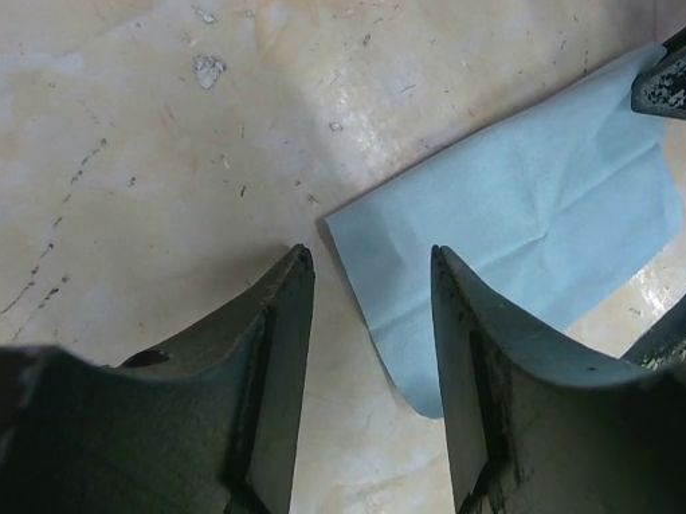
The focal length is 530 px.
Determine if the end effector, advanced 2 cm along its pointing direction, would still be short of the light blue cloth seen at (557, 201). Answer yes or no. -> yes
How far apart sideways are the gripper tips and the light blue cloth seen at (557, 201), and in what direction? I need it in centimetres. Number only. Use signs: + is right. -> +6.6
